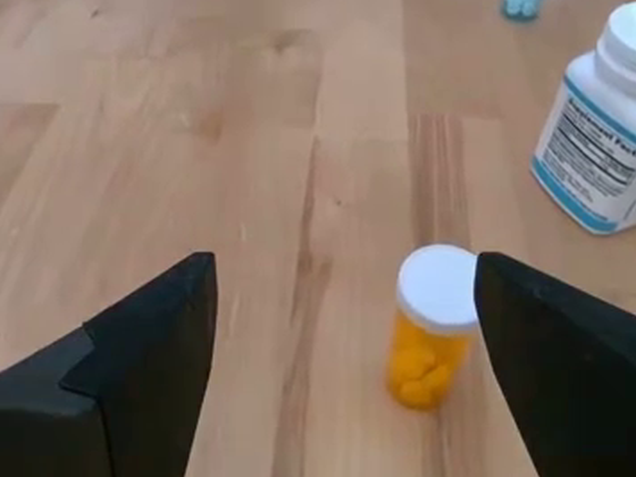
If the image is cropped to the columns between its right edge and the white bottle located at (633, 115)'s center, is the white cap located at (438, 267)'s center inside the crop?

no

Is the white bottle located at (633, 115) the wrong answer to 'which is more to the right in this image, the white bottle located at (633, 115) or the white cap located at (438, 267)?'

no

